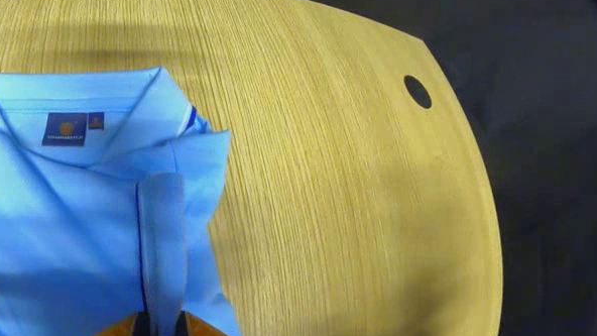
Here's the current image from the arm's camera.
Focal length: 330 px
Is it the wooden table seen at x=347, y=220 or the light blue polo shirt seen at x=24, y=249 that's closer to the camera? The light blue polo shirt
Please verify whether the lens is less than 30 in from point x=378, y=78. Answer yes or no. Yes
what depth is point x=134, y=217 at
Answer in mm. 163 mm
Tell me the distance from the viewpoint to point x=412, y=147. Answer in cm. 35.7 cm
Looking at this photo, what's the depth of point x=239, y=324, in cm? 18.9 cm
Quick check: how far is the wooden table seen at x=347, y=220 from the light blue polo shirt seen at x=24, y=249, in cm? 23.3 cm
